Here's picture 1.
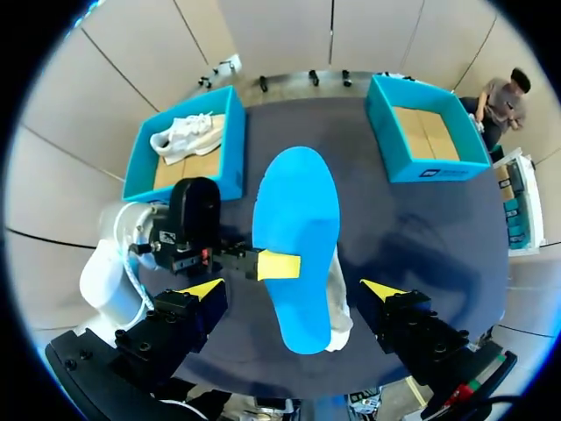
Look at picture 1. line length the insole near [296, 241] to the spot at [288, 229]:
0.014 metres.
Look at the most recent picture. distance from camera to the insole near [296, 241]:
0.178 metres.
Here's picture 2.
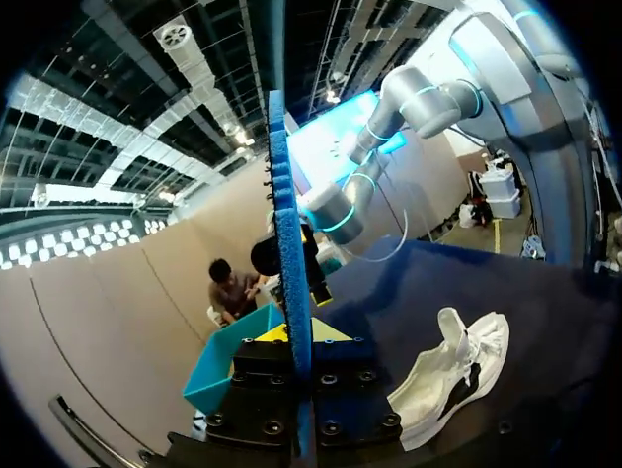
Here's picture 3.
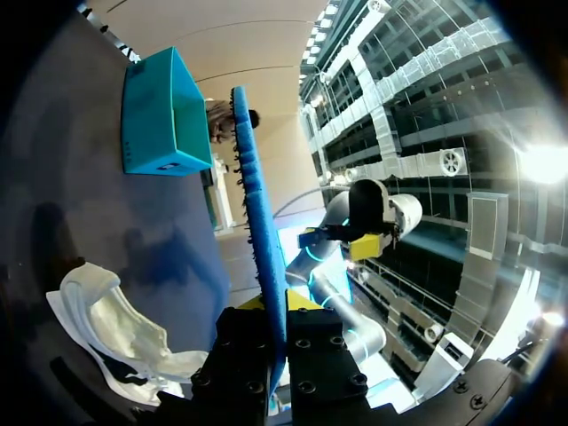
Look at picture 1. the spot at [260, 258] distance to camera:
0.159 metres.
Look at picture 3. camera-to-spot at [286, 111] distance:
2.429 metres.
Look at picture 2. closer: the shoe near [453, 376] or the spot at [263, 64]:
The shoe near [453, 376].
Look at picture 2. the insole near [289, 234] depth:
0.068 metres.
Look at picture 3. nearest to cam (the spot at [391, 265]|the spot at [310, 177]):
The spot at [310, 177].
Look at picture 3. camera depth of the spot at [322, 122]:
6.926 metres.
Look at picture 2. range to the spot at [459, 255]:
0.543 metres.
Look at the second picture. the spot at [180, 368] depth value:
1.484 metres.
